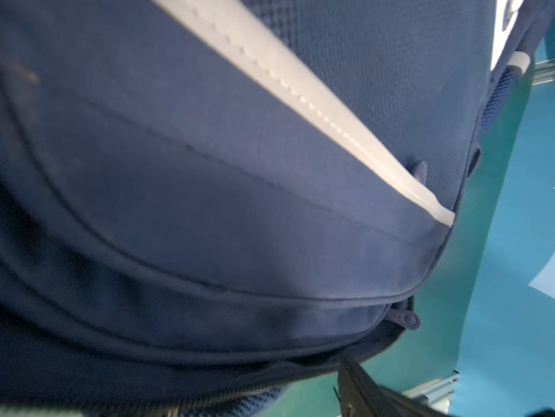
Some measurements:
Input: I'm trying to tell which is farther from the camera, the spot at (405,107) or the spot at (175,397).
Output: The spot at (405,107)
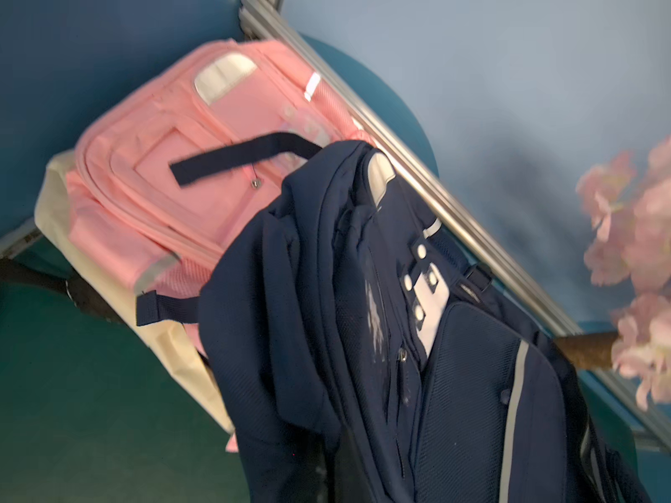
Input: I'm trying to tell which is farther from the camera, the spot at (136,136) or the spot at (337,123).
Output: The spot at (337,123)
